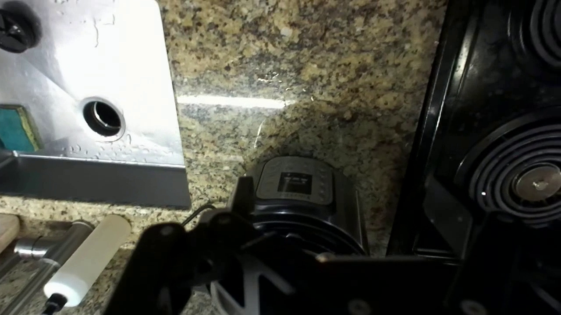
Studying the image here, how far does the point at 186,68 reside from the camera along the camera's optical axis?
1.656 ft

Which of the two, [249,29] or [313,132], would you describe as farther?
[313,132]

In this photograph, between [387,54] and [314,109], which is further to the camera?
[314,109]

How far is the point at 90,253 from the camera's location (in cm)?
59.8

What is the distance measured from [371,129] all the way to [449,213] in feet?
1.295

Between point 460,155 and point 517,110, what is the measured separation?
96 mm

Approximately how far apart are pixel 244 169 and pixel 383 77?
0.926 feet

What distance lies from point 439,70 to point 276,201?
29.8 cm

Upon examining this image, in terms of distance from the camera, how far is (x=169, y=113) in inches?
28.18

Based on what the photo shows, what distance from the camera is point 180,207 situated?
66.1cm

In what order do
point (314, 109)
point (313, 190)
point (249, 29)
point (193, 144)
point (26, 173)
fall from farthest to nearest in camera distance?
point (26, 173), point (193, 144), point (314, 109), point (249, 29), point (313, 190)

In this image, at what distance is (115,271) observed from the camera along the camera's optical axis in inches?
26.52

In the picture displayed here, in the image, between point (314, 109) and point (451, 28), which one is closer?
point (451, 28)

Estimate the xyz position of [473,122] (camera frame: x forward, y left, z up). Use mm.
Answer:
(474, -282, 52)

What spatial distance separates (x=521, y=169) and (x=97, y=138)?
33.73 inches

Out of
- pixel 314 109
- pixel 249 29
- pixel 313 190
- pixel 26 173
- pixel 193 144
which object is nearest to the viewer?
pixel 313 190

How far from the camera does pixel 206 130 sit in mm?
555

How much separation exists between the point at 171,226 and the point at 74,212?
71.8 centimetres

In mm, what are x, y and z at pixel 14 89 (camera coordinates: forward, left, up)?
(736, 613, 156)

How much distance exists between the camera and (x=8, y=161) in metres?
0.794

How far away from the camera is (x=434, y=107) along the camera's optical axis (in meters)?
0.480

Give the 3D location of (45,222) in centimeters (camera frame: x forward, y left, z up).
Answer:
(71.6, 52.8, -14.3)

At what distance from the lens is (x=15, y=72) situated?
0.714 meters
